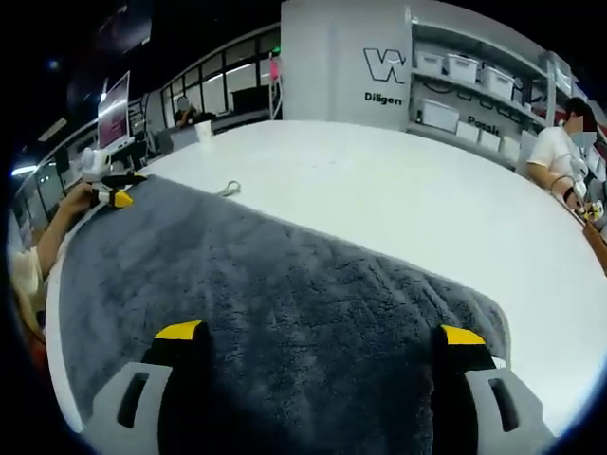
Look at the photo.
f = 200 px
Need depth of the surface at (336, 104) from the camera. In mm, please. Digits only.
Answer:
2162
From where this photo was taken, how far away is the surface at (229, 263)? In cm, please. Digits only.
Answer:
16.0
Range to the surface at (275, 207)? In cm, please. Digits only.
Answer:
23.8
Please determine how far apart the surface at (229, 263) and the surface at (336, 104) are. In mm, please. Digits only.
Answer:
2653
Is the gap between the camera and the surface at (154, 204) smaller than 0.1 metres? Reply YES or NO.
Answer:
NO
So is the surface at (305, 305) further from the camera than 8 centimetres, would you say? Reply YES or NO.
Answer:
YES
